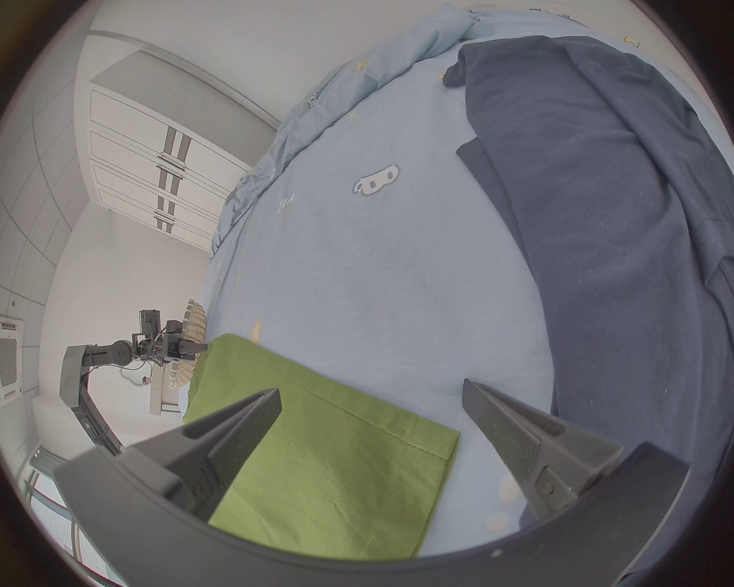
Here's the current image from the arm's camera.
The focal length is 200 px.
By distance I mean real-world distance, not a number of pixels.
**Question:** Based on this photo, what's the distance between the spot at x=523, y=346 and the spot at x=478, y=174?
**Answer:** 111 millimetres

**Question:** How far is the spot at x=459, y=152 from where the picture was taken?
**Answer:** 126 millimetres

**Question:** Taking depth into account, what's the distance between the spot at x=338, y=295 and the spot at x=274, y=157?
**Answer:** 569 millimetres

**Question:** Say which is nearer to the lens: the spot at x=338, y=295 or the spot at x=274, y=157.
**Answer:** the spot at x=338, y=295

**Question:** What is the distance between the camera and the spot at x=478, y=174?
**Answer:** 111 millimetres

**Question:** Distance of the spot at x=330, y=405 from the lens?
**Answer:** 118 millimetres

